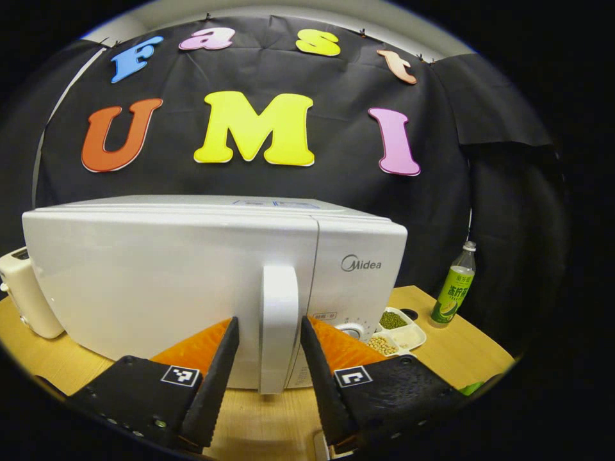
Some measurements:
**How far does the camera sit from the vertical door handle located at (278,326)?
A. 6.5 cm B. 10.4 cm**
B

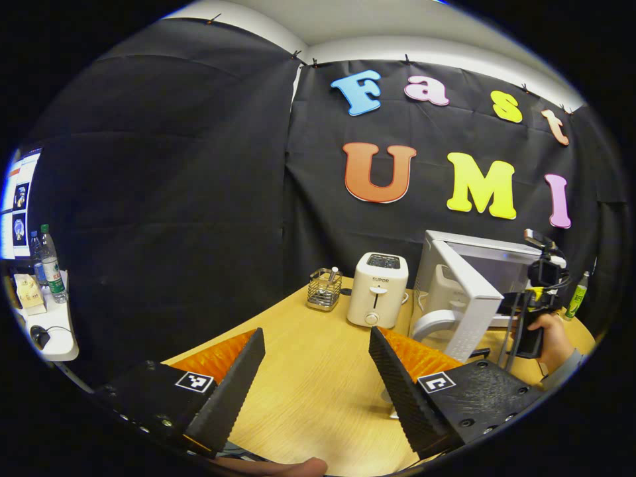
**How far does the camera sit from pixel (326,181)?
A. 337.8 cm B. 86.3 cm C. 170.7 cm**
B

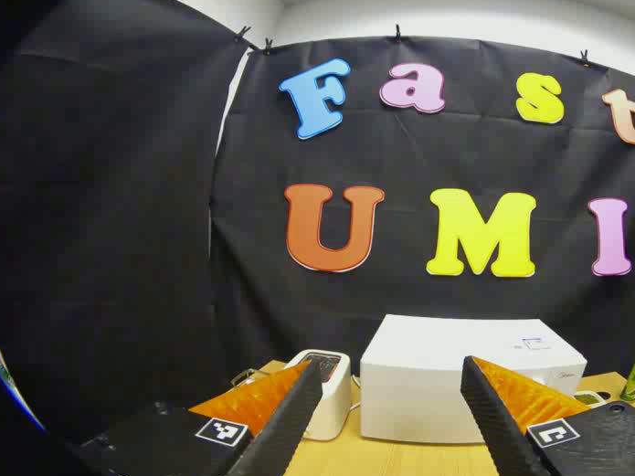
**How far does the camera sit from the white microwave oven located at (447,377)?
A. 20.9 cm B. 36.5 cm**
B

